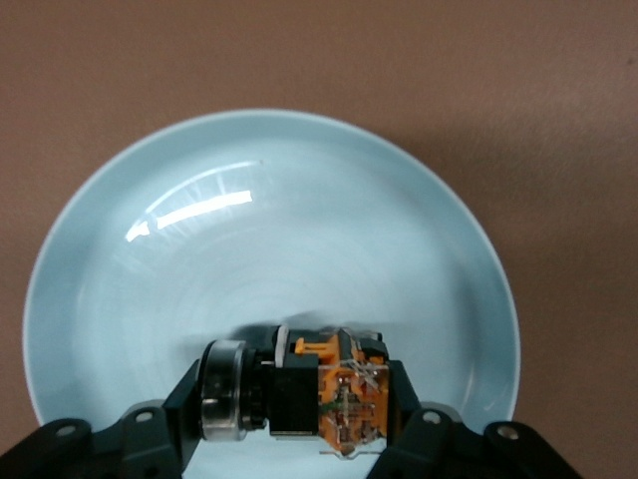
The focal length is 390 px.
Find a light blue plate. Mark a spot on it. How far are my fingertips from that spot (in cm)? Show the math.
Where the fingertips would meet: at (297, 390), depth ≈ 16.4 cm
Light blue plate: at (233, 220), depth ≈ 15.0 cm
Forward = object depth − fingertip depth = 15.0 − 16.4 = -1.4 cm
Right of the fingertips ≈ -2.4 cm
Down from the fingertips ≈ -7.1 cm
Total distance = √(forward² + right² + down²) = √((-1.4)² + (-2.4)² + (-7.1)²) = 7.6 cm
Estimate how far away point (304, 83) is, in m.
0.15
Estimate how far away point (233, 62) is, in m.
0.15
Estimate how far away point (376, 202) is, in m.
0.14
